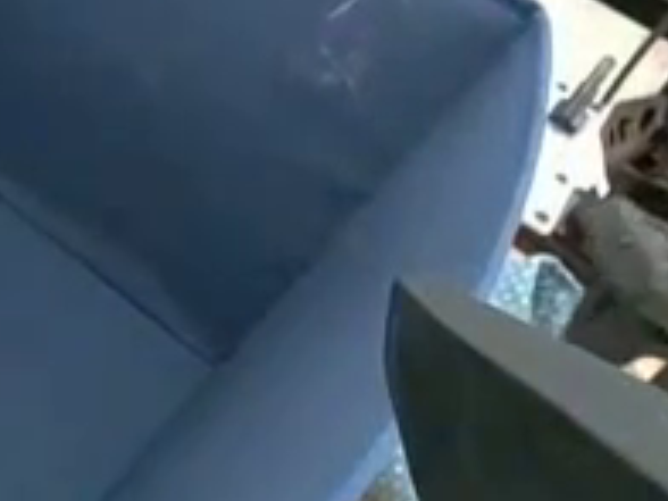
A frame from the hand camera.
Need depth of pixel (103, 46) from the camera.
53.0 cm
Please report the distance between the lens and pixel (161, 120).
53.8 cm
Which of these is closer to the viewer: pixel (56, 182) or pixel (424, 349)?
pixel (424, 349)
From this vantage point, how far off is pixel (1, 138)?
58.8 cm
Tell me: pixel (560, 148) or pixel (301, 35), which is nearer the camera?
pixel (301, 35)
